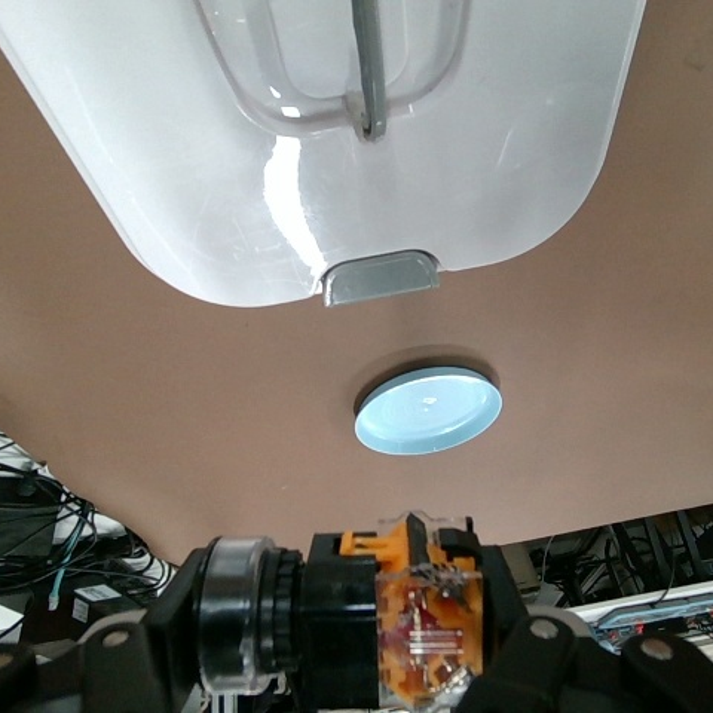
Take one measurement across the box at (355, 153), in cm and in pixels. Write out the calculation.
Actual span ~ 23.8 cm
Edge pixels: (67, 153), (605, 153)
Span in pixels = 605 - 67 = 538 px
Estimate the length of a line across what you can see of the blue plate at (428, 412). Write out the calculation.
Actual span ~ 18.3 cm
Edge pixels: (355, 423), (501, 398)
Span in pixels = sqrt((501 - 355)**2 + (423 - 398)**2) = 148 px
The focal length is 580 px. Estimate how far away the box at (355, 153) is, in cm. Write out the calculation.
Depth = focal length * actual span / span in pixels = 580 * 23.8 / 538 = 25.7 cm
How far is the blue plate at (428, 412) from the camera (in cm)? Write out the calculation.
Depth = focal length * actual span / span in pixels = 580 * 18.3 / 148 = 71.7 cm
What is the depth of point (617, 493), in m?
1.101
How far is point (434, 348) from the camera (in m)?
0.630
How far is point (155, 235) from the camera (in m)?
0.269
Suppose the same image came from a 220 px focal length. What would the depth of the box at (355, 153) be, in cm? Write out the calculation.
Depth = focal length * actual span / span in pixels = 220 * 23.8 / 538 = 9.7 cm
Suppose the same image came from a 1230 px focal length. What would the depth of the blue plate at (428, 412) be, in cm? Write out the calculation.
Depth = focal length * actual span / span in pixels = 1230 * 18.3 / 148 = 152.1 cm
